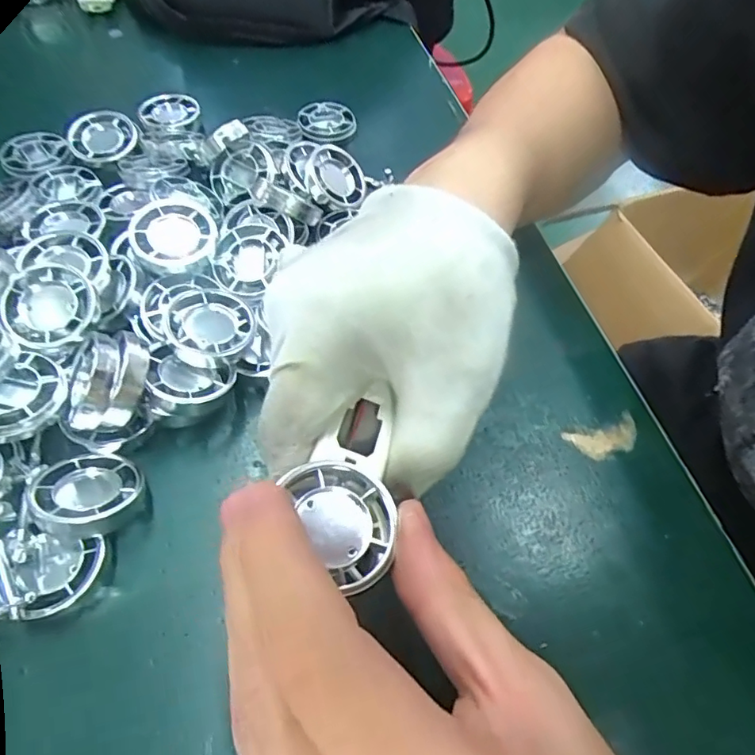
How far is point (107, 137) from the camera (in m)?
0.327
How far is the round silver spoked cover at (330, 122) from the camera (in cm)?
37.8
